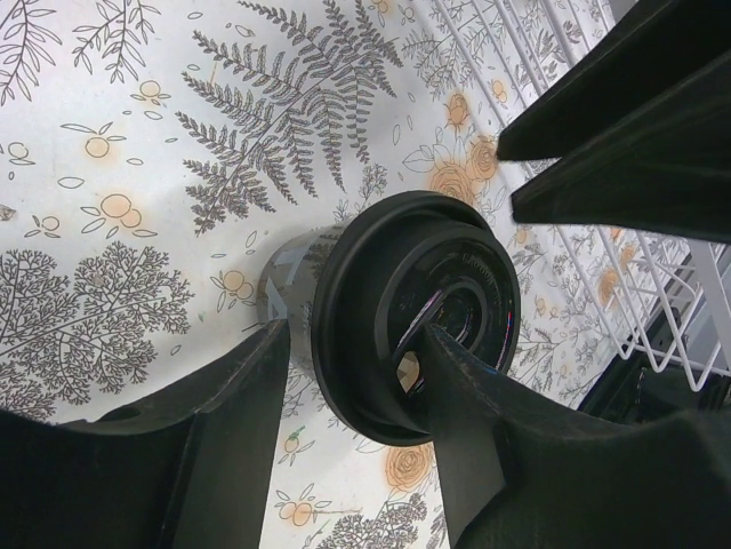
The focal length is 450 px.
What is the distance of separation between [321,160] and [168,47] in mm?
87

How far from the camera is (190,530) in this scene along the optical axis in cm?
6.9

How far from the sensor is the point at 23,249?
17.0cm

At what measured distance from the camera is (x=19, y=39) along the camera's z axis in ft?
0.542

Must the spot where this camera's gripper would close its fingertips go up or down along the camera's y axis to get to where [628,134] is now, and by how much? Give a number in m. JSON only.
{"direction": "up", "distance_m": 0.056}

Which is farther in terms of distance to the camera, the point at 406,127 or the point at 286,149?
the point at 406,127

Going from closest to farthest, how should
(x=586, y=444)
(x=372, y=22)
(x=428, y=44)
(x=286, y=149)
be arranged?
(x=586, y=444)
(x=286, y=149)
(x=372, y=22)
(x=428, y=44)

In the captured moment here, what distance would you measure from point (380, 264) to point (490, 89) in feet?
0.757

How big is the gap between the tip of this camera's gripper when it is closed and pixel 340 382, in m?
0.018

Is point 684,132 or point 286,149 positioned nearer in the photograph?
point 684,132

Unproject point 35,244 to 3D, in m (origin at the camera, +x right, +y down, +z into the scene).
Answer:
(-0.124, -0.013, 0.172)

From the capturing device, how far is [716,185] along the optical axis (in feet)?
0.406

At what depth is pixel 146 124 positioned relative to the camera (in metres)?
0.191

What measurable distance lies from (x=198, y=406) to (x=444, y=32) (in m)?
0.282

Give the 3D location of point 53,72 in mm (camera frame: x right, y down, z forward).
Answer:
(-117, -80, 171)

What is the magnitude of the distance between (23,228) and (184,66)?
3.73 inches

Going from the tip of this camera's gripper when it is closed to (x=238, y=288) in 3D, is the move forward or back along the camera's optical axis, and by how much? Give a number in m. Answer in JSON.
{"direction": "forward", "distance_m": 0.068}

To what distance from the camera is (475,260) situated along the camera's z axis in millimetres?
154

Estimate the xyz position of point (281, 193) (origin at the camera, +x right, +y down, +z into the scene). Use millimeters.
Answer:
(-38, -43, 227)

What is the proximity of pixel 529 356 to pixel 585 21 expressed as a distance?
0.912ft

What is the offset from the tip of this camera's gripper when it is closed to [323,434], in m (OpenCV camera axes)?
(-0.017, 0.069, 0.101)

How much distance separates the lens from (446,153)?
0.288 metres

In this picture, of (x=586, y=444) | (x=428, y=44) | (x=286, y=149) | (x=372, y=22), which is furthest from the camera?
(x=428, y=44)

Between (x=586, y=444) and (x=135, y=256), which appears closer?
(x=586, y=444)

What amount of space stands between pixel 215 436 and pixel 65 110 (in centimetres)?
16.4

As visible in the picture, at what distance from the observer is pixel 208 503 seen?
0.071 m

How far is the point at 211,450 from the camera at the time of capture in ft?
0.237
